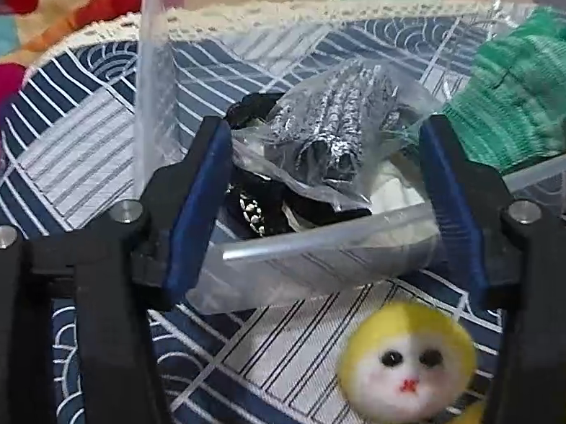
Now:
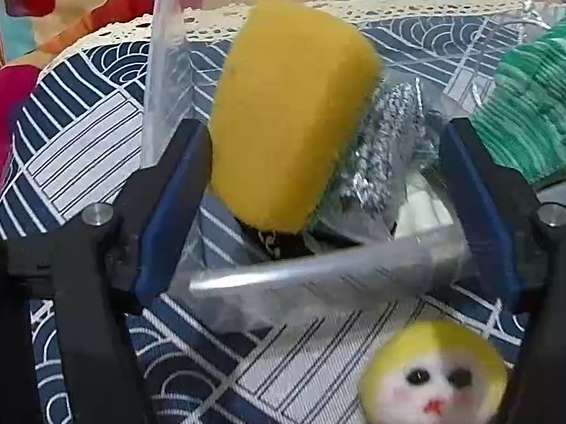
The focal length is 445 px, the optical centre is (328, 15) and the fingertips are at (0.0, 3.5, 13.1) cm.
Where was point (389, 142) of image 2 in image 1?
[362, 134]
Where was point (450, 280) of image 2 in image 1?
[421, 265]
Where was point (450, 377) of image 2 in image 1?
[422, 358]
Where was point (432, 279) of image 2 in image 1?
[404, 263]
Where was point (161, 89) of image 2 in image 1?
[150, 87]
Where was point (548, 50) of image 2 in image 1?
[522, 46]
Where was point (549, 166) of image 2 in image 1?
[521, 154]
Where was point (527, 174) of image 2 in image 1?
[499, 162]
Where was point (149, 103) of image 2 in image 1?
[139, 100]
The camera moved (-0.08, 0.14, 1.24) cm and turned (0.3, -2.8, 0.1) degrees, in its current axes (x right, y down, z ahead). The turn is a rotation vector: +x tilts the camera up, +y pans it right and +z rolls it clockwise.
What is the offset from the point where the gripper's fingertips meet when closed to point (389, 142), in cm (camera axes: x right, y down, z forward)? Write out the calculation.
Same point in image 1: (362, 134)
Lens distortion: small
With the camera's turn undone = (362, 134) rotated by (-0.3, 2.8, -0.1) degrees = (384, 137)
Disparity in x = 384 - 389 = -5 px, too small to triangulate
Depth: about 14.1 cm
Right of the camera: about 2.0 cm
Down from the camera: about 4.2 cm
From the fingertips = (right, down, depth) - fingertips = (2.0, 4.2, 14.1) - (0.0, 3.5, 13.1) = (2.0, 0.7, 1.0) cm
If I closed now, would that point be between the fingertips? maybe
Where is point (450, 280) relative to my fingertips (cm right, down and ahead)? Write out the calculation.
Same point in image 1: (421, 265)
Lens distortion: too large to triangulate
Depth: about 14.9 cm
Right of the camera: about 4.9 cm
Down from the camera: about 10.5 cm
From the fingertips = (right, down, depth) - fingertips = (4.9, 10.5, 14.9) - (0.0, 3.5, 13.1) = (4.9, 7.0, 1.8) cm
If I closed now, would that point be between the fingertips? no
